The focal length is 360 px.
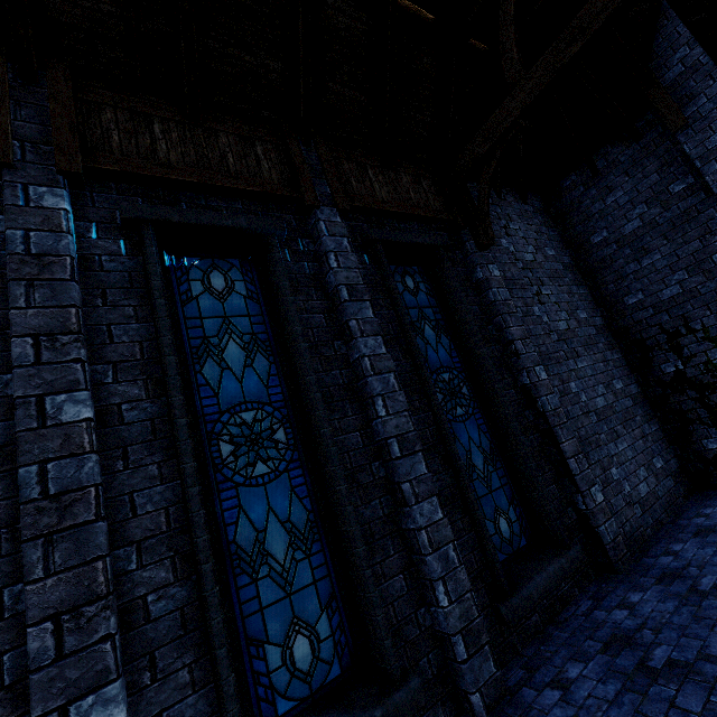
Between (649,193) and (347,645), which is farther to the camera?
(649,193)

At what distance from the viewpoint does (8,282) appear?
2.81m

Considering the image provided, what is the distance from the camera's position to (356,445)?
4.02 m

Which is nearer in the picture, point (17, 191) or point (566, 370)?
point (17, 191)

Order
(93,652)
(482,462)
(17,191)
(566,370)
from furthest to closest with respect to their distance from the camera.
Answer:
(566,370)
(482,462)
(17,191)
(93,652)

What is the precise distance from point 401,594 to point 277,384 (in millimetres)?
2534

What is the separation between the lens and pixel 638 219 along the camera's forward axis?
7.32 m

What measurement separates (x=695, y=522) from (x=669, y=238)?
16.9 ft

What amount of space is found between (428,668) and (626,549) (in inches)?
143

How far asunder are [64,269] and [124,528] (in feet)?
7.15

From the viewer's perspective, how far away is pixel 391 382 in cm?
425

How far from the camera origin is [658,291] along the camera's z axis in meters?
7.18

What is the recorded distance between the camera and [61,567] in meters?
2.34

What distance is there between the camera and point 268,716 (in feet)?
9.68

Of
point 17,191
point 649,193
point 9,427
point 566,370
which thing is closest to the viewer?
point 9,427

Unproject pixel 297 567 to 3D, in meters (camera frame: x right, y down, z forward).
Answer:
(-0.59, 2.03, 3.48)

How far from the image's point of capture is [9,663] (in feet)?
7.41

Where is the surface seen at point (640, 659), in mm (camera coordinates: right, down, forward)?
(2668, 2848, 3395)

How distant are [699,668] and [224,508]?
4400 millimetres

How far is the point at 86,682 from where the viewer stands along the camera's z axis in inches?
86.7

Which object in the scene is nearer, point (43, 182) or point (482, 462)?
point (43, 182)

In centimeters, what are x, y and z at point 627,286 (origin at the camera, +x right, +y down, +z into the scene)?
(570, -153, 759)

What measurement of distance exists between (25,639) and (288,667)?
1.96m
